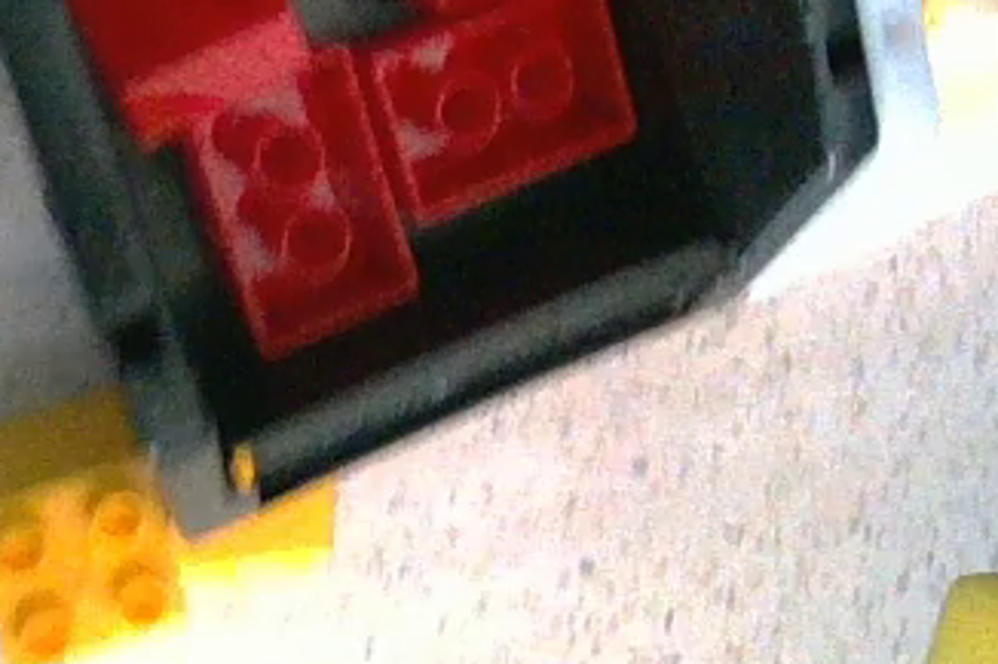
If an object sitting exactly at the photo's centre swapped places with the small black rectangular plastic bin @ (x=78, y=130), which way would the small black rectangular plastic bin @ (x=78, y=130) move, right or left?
right
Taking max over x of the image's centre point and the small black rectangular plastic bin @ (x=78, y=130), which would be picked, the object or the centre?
the centre
